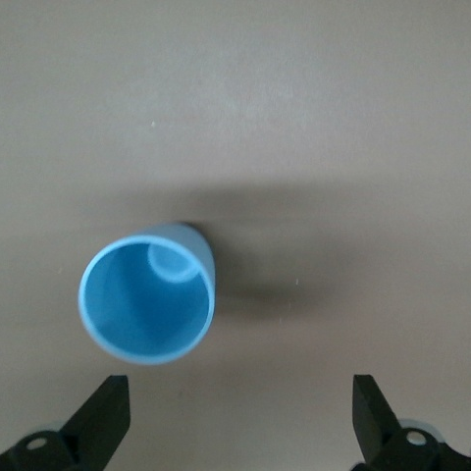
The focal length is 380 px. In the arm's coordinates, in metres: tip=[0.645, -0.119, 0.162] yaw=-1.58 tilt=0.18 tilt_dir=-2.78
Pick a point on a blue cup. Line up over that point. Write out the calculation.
Blue cup: pixel (139, 280)
Going straight down, the gripper lands at: (240, 260)
Error right in the picture ≈ -0.081 m
Error up in the picture ≈ -0.005 m
Picture right, in the arm's axes = (cos(yaw), sin(yaw)) = (cos(-1.58), sin(-1.58)) = (-0.009, -1.000)
Picture up, in the arm's axes = (-sin(yaw), cos(yaw)) = (1.000, -0.009)
Move = error right × picture right + error up × picture up = -0.081 × (-0.009, -1.000) + (-0.005) × (1.000, -0.009) = (-0.004, 0.081) m
New position = tip + move = (0.645, -0.119) + (-0.004, 0.081) = (0.641, -0.038) m
Length of the move = √((-0.004)² + 0.081²) = 0.081 m
Lined up already (within 0.02 m)? 0.081 ≥ 0.02, so no
